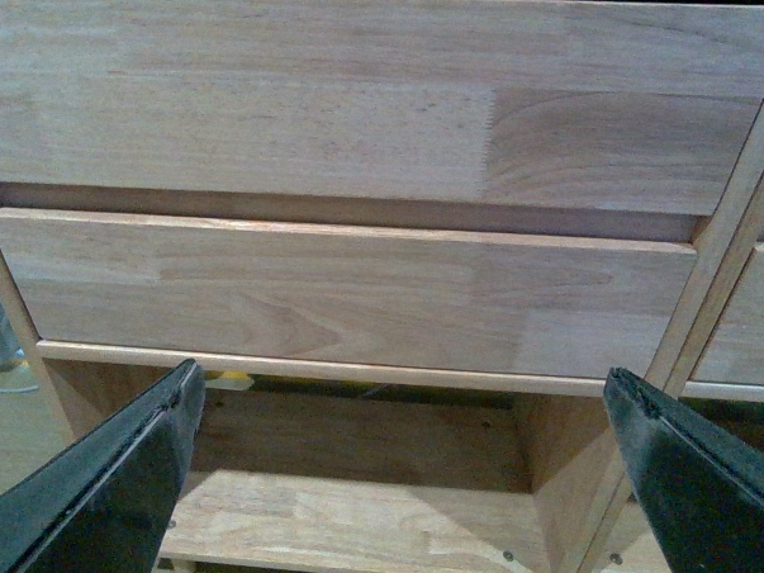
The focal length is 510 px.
Prompt: How far do the fingertips need to slide left or right to match up with the drawer at [351, 294]?
Response: Left 0.014 m.

Prompt: How far should I advance the hand so its fingertips are level with the drawer at [351, 294]?
(A) 0.171 m
(B) 0.268 m
Response: (B) 0.268 m

